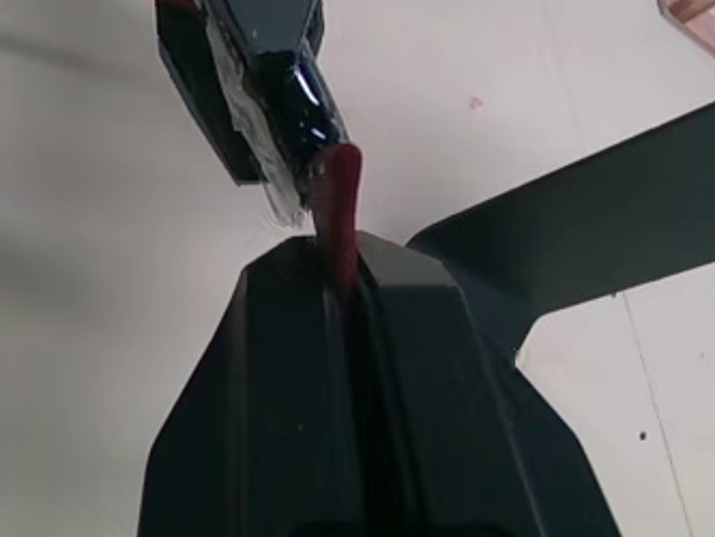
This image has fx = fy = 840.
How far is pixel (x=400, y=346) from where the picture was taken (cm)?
7.2cm.
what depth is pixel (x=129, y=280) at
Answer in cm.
18.4cm.
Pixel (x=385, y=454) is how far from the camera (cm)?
6.7cm.
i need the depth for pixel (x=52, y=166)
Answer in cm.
17.9cm.
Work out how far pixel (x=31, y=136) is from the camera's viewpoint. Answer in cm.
17.7cm.
